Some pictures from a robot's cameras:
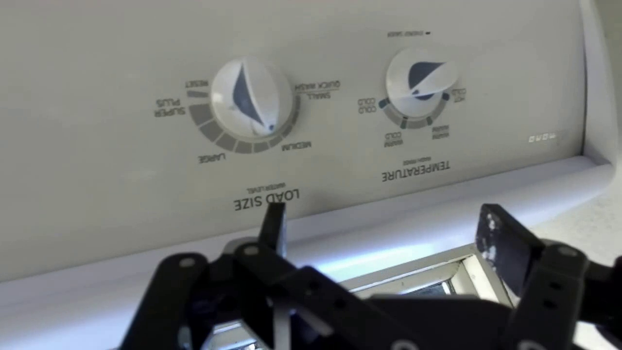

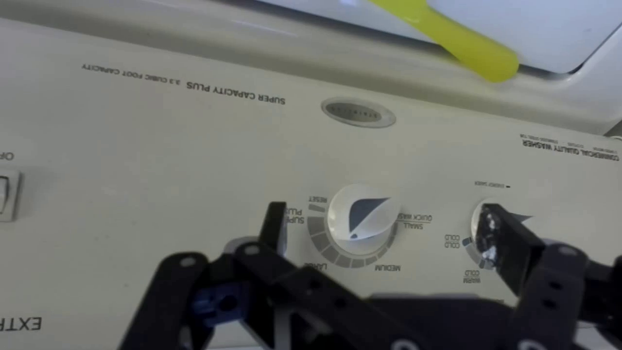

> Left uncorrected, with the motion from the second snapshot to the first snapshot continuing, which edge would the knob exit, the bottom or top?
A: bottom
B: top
B
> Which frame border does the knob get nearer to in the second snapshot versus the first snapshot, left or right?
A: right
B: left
A
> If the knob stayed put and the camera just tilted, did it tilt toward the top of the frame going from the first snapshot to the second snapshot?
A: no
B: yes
B
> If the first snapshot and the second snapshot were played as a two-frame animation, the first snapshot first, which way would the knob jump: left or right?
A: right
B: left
A
